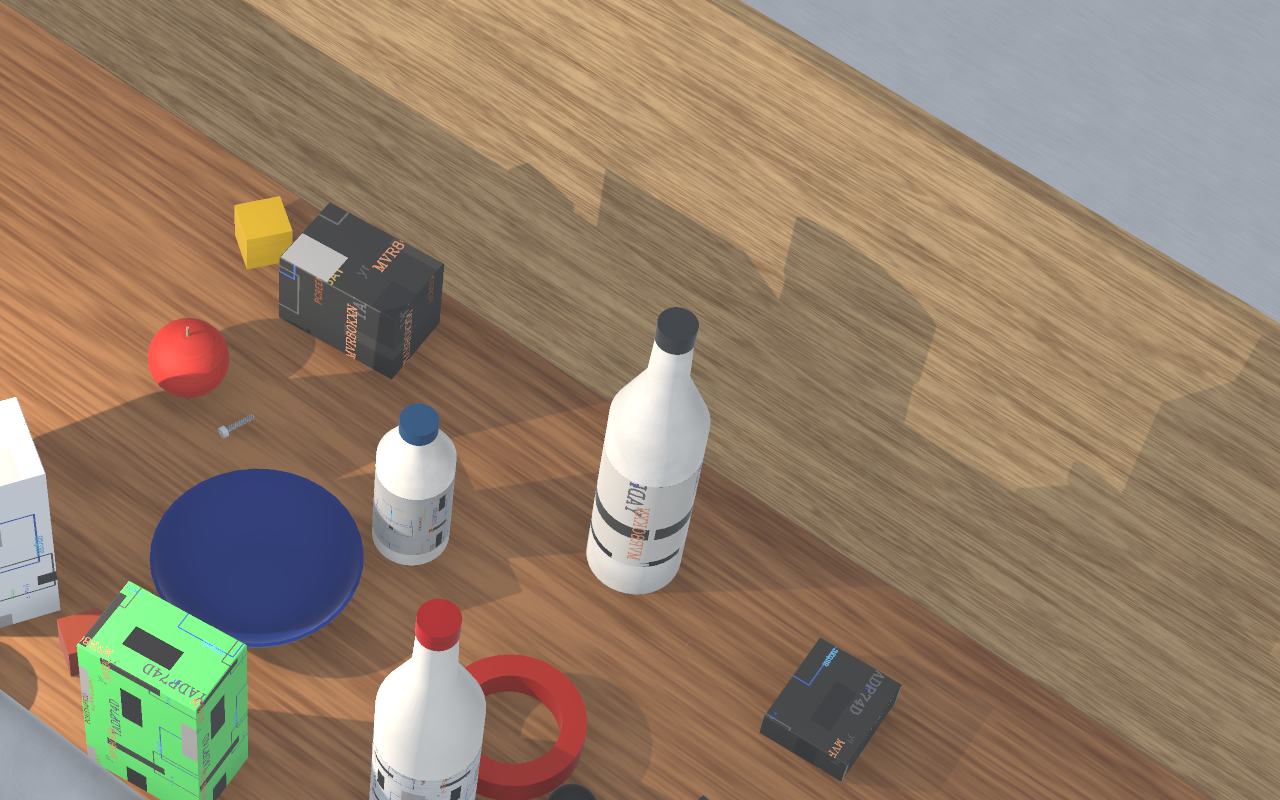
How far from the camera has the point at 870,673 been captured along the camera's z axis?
2.172 m

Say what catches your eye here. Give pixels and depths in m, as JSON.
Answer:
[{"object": "bottle", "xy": [413, 488], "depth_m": 2.132}]

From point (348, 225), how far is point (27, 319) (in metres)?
0.276

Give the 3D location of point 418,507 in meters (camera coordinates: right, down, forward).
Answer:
(-0.169, 0.082, 2.153)

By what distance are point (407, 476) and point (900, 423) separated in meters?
0.571

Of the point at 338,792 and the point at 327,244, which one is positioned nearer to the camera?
the point at 338,792

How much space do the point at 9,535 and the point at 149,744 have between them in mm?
188

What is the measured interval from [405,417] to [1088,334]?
574 mm

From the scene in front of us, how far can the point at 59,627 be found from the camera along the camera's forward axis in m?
2.114

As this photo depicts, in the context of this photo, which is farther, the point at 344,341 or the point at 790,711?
the point at 344,341

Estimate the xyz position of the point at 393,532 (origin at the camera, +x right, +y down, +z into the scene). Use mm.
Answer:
(-191, 103, 2186)

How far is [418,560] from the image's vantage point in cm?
221.4

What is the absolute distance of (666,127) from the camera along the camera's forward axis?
8.061 ft

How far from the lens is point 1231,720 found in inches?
98.67

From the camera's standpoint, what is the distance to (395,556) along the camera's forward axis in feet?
7.254

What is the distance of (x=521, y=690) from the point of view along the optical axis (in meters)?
2.157

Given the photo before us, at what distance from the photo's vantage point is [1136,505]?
2.395m

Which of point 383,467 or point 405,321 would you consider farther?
point 405,321
